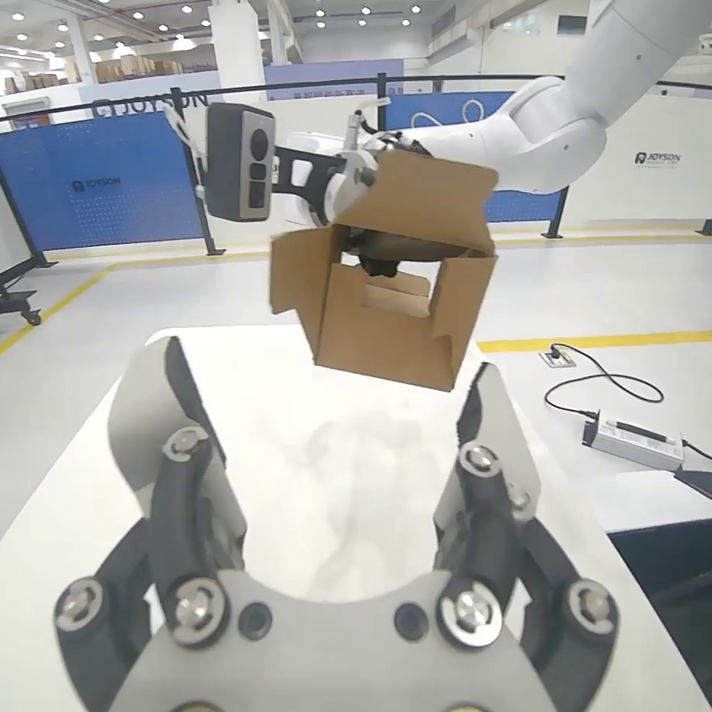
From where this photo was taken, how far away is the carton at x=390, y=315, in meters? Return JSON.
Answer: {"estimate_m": 0.194}
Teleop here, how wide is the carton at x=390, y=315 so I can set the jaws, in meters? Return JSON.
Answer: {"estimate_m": 0.101}
